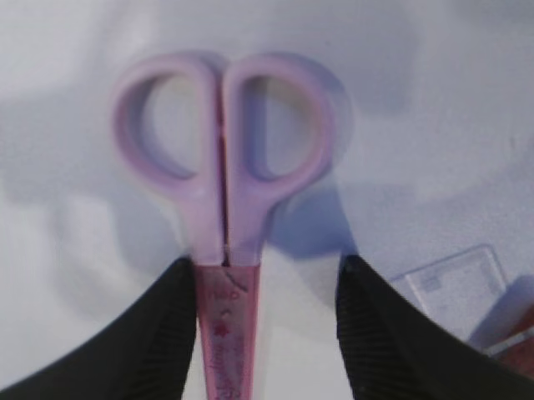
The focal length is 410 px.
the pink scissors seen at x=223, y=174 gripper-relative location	0.4 inches to the left, 1.3 inches up, 0.1 inches back
